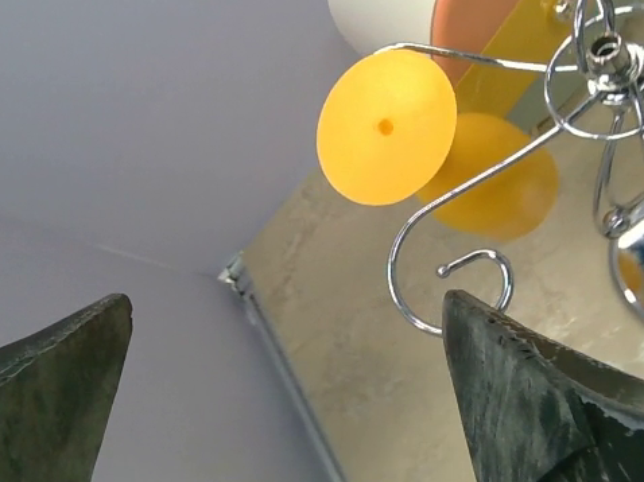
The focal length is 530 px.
Tell me the distance from the viewpoint to the spot at (213, 94). (in m) The depth of the spot at (213, 94) is 0.636 m.
At what distance from the camera does the spot at (88, 319) appear? (in m) From where the picture was taken, the spot at (88, 319) is about 0.120 m away.
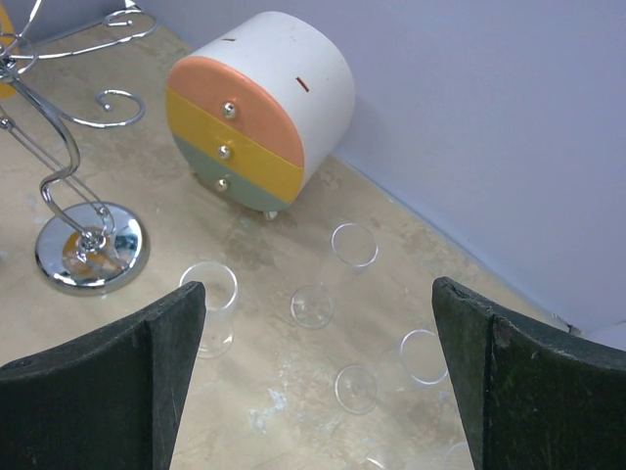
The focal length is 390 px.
Tell me the distance from the viewpoint to the round white drum at pixel (264, 108). (in m) The depth of the round white drum at pixel (264, 108) is 0.459 m.
At what distance from the camera does the spot at (5, 202) appear? (in m) From where the picture was taken, the spot at (5, 202) is about 0.562 m away.
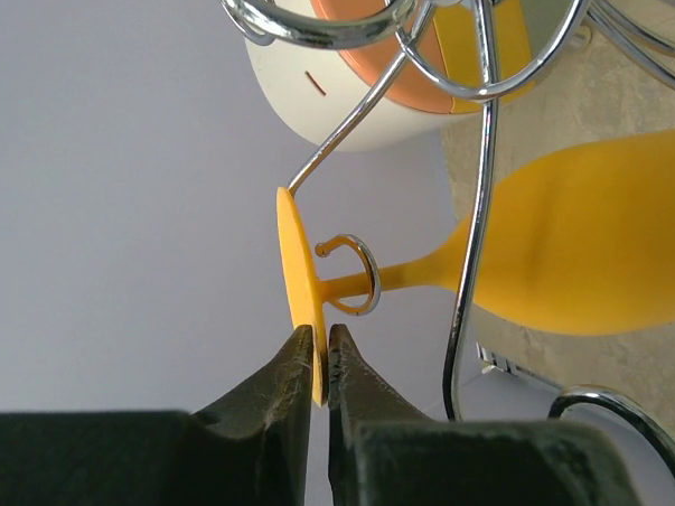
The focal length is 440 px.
Tell me the distance from the viewpoint to the spot at (671, 500). (in m) The depth of the spot at (671, 500) is 0.427 m.
At what distance from the camera does the spot at (50, 228) appear? (in m) From where the picture was taken, the spot at (50, 228) is about 0.452 m away.
